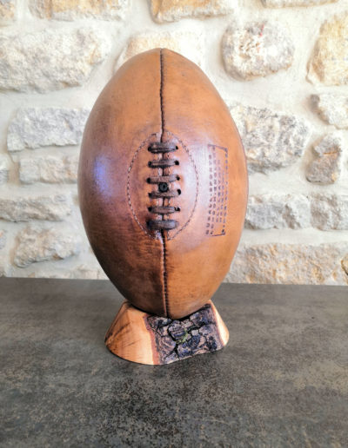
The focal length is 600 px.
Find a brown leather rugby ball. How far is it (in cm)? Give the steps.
Location: (162, 184)
Edges: (157, 49), (170, 317)
Apparent size = √((170 - 157)² + (317 - 49)²) = 268 px
True size ≈ 27.2 cm
Distance = focal length × true size / apparent size = 600 × 27.2 / 268 = 60.9 cm
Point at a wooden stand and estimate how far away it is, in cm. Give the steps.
Location: (164, 335)
Edges: (105, 338), (228, 332)
Apparent size = √((228 - 105)² + (338 - 332)²) = 123 px
True size ≈ 13.3 cm
Distance = focal length × true size / apparent size = 600 × 13.3 / 123 = 64.9 cm
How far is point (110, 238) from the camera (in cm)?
61.0
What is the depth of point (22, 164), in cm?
95.1
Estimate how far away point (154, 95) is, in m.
0.599
